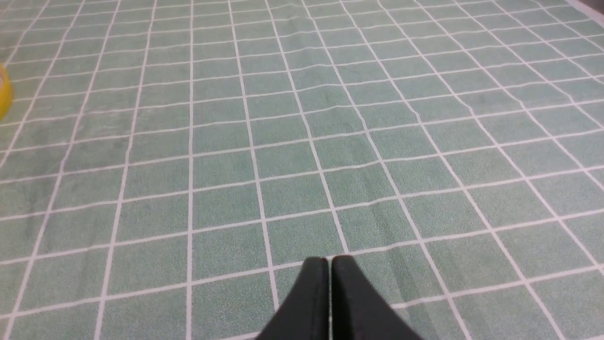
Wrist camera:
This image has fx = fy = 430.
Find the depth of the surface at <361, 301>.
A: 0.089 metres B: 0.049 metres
A
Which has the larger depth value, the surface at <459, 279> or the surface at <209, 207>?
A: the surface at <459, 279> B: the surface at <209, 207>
B
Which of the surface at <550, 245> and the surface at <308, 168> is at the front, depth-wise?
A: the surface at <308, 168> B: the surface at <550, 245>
B
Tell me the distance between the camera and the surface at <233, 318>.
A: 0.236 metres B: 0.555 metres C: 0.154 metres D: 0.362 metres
A
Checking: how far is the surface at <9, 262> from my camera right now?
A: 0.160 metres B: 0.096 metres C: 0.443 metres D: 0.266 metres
D
